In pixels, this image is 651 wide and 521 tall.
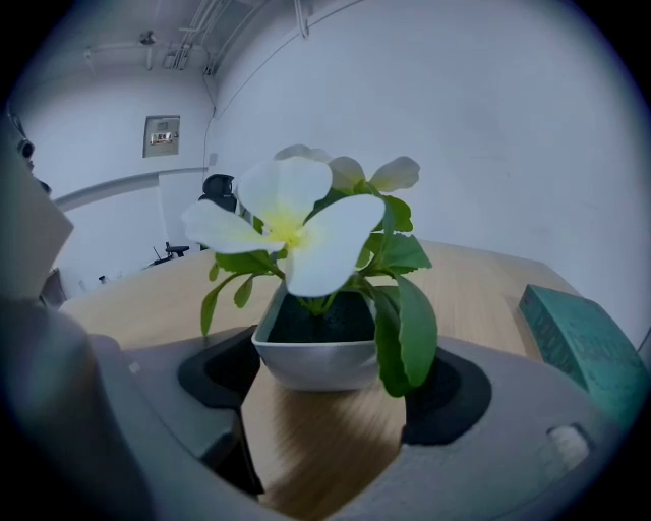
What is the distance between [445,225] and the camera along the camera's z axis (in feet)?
1.476

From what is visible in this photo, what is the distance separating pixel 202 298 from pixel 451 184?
70.4 centimetres

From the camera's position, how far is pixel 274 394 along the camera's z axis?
0.291 ft

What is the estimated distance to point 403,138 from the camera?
439mm

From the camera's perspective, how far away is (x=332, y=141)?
0.609m

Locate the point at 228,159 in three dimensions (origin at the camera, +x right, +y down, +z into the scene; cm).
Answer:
(-102.2, -101.6, 128.3)

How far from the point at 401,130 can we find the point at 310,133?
44.9 centimetres

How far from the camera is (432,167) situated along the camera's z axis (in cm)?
41.6

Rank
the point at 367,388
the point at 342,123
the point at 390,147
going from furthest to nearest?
the point at 342,123, the point at 390,147, the point at 367,388

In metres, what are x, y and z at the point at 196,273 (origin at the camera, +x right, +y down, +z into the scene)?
(-0.287, 0.036, 0.281)

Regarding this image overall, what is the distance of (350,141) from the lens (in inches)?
22.04

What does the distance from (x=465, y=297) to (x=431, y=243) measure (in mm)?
330

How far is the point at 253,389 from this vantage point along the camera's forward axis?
90mm

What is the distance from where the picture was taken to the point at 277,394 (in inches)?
3.50

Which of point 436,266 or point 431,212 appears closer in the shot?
point 436,266

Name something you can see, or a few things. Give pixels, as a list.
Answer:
- drooping leaf (407, 335)
- white square pot (315, 361)

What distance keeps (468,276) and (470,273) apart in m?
0.022

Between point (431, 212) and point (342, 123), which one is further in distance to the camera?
point (342, 123)
